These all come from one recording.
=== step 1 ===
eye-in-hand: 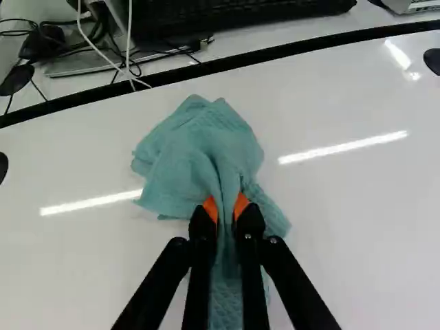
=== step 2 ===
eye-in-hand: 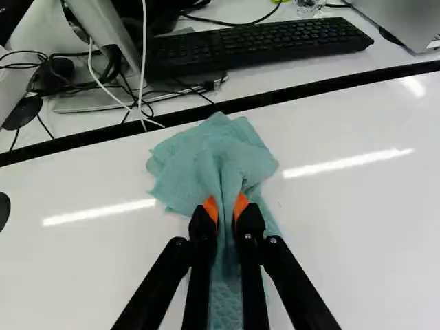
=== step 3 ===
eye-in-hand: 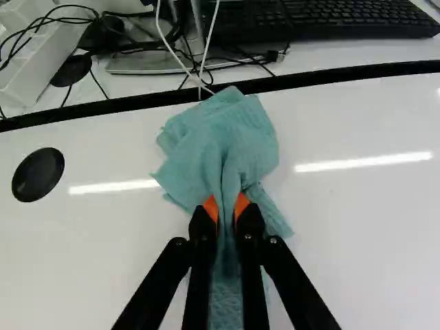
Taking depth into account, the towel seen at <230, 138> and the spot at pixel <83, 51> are 40.1 cm apart.
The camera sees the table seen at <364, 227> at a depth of 19.1 cm.
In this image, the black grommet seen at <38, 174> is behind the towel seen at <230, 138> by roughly 5.5 cm.
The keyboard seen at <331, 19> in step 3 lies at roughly 27.8 cm from the camera.
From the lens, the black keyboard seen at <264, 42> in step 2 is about 30.9 cm away.
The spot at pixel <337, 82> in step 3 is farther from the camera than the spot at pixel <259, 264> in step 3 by 16.7 cm.
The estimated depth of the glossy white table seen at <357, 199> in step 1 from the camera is 20.2 cm.
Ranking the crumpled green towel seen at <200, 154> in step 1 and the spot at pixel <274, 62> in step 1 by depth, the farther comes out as the spot at pixel <274, 62> in step 1.
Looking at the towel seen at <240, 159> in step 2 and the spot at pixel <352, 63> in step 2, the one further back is the spot at pixel <352, 63> in step 2.
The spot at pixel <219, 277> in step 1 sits 13.8 cm from the camera.
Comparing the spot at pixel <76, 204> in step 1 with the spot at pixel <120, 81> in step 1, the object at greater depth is the spot at pixel <120, 81> in step 1.
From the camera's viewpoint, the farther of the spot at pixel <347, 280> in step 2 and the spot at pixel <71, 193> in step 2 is the spot at pixel <71, 193> in step 2.
